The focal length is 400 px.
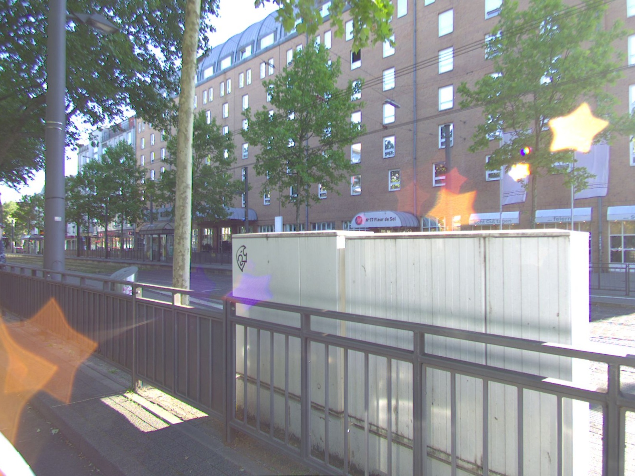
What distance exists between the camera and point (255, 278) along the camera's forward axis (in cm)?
1960

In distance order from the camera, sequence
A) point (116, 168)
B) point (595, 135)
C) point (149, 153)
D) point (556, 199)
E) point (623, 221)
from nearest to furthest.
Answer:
1. point (595, 135)
2. point (623, 221)
3. point (556, 199)
4. point (116, 168)
5. point (149, 153)

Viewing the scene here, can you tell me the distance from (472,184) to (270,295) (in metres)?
20.6

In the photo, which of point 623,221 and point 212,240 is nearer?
point 623,221

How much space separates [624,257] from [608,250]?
0.84 meters

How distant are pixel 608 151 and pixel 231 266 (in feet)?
74.3

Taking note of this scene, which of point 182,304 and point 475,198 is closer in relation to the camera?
point 182,304

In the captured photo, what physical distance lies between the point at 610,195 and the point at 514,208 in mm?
5062

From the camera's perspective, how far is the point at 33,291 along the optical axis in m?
5.81

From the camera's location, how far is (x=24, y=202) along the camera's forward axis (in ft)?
217

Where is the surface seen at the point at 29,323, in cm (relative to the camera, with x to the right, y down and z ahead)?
(-442, 127, 591)

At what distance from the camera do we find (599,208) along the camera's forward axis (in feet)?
77.4

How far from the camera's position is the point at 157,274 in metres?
23.4

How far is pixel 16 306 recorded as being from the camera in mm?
6585

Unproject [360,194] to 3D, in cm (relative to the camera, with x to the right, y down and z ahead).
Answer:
(374, -372, 3464)

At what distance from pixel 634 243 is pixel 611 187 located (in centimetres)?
528

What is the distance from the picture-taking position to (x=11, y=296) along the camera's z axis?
680 cm

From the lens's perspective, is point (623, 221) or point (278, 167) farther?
point (623, 221)

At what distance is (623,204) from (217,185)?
2489cm

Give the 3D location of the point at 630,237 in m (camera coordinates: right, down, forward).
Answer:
(19.94, -0.06, 26.11)

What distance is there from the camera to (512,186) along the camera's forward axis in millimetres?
22397

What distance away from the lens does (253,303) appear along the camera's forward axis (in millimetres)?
10972

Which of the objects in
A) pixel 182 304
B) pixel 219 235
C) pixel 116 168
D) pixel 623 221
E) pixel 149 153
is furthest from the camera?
pixel 149 153
